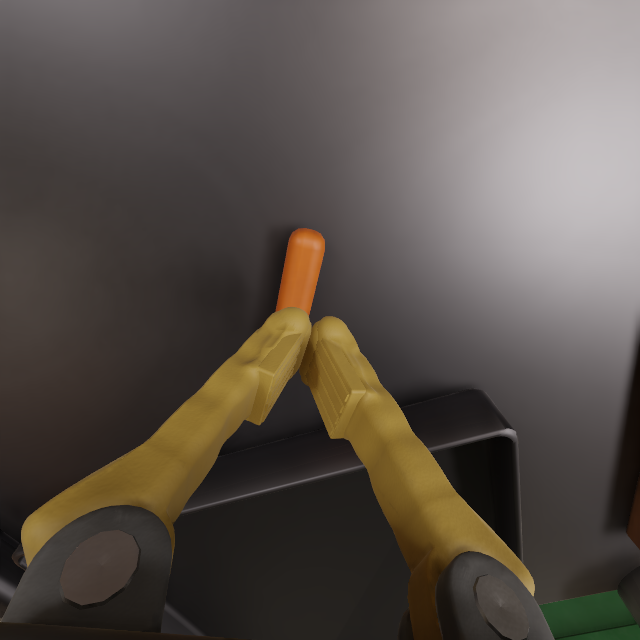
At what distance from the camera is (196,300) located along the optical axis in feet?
0.588

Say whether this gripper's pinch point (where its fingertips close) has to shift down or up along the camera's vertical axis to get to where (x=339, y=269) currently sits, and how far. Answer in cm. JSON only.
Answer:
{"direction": "up", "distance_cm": 3.6}

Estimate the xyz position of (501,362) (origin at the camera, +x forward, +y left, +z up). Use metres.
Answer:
(0.209, -0.117, -0.028)

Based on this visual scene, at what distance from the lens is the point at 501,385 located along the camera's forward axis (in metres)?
0.218

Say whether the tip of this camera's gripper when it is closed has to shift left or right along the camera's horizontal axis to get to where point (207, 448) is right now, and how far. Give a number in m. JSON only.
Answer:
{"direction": "left", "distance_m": 0.019}

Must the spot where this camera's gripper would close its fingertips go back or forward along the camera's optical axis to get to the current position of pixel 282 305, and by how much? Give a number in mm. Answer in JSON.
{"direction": "forward", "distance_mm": 30}

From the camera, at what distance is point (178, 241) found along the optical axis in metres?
0.164

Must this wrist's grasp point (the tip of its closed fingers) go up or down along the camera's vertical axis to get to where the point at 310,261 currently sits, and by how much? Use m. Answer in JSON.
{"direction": "up", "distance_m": 0.036}

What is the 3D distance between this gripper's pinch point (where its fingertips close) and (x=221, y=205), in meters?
0.079

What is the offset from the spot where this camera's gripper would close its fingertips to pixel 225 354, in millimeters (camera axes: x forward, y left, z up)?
(61, 51, -13)

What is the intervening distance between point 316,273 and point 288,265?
0.047 feet

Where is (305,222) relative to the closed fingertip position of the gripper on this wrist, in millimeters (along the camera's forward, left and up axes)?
(27, 1, 57)

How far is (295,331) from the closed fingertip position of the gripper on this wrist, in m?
0.020

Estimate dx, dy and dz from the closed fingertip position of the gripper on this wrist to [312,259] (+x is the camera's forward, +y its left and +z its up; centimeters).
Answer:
(1.8, -0.3, 3.7)

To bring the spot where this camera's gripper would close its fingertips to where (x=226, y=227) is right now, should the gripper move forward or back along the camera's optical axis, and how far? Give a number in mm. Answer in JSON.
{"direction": "forward", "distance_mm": 26}

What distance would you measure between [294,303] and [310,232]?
0.117ft

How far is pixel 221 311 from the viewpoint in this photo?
0.183 metres

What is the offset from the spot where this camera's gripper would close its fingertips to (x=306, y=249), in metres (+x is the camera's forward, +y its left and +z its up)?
(0.015, 0.000, 0.041)

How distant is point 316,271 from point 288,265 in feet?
0.046

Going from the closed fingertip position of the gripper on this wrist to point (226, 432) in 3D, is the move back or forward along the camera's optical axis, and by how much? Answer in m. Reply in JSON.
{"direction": "back", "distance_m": 0.049}
